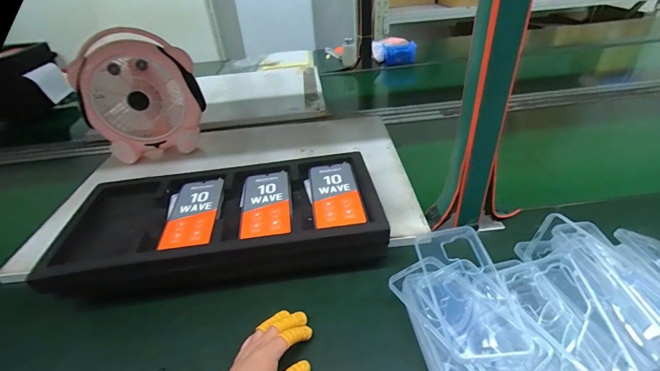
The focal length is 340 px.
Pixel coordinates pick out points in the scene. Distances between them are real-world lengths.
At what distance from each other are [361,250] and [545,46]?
8.304ft

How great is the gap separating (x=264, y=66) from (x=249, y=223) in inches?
42.38

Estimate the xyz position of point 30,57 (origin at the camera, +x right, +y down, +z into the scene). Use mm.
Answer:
(-884, -379, 1006)

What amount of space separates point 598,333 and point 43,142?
1257 millimetres

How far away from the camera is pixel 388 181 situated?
66.4cm

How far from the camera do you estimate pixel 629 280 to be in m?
0.38

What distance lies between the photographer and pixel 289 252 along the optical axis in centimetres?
47.5

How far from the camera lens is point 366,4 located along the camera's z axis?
1.23m

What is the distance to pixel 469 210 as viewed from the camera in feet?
1.77

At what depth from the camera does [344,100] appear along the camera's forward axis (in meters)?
1.48

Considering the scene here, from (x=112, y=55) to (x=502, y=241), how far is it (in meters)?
0.83

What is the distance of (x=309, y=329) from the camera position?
0.43 m

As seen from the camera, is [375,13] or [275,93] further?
[375,13]

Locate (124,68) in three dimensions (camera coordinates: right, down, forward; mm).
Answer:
(-455, -260, 758)

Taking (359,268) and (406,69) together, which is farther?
(406,69)

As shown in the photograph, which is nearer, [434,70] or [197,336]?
[197,336]

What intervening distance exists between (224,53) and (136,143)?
6.680 ft

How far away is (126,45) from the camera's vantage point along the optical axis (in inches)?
28.02

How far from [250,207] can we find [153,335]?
0.22 m

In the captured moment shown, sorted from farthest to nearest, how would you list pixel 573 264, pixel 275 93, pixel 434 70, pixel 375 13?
1. pixel 375 13
2. pixel 434 70
3. pixel 275 93
4. pixel 573 264

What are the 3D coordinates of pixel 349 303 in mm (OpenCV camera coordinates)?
(27, 163, 470)

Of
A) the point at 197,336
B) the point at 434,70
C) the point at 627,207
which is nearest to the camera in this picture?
the point at 197,336

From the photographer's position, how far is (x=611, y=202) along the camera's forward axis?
59.2 centimetres
